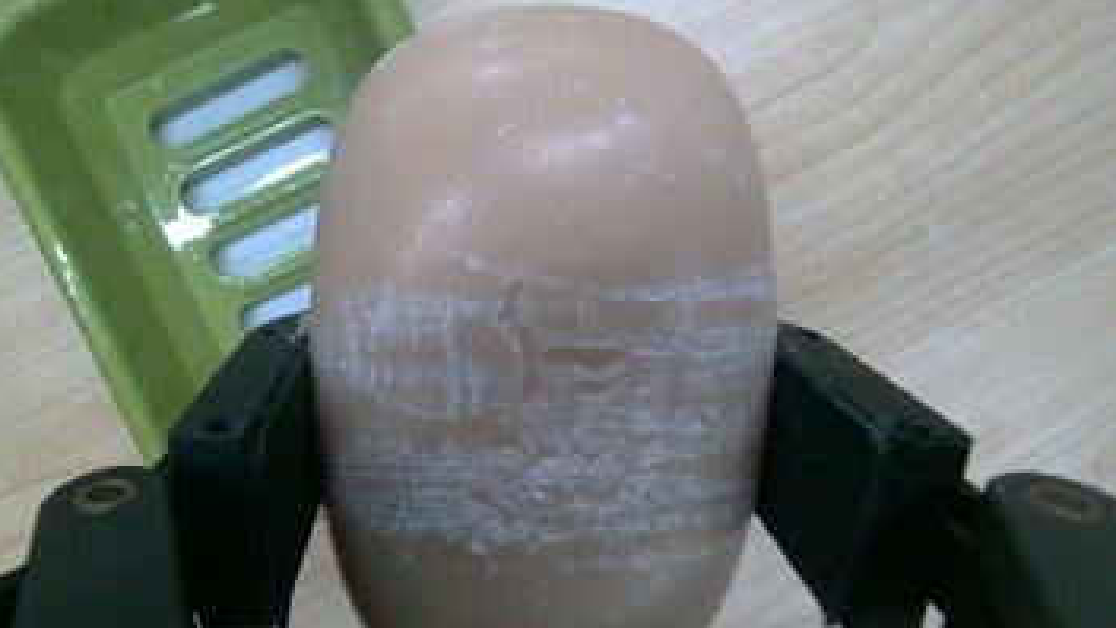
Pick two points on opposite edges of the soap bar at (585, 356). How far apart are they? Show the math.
Actual size ≈ 4.8 cm
Edge pixels: (315, 356), (768, 356)
Apparent size = 768 - 315 = 453 px
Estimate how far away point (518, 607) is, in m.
0.074
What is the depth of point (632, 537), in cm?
7.2
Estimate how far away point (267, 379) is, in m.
0.075
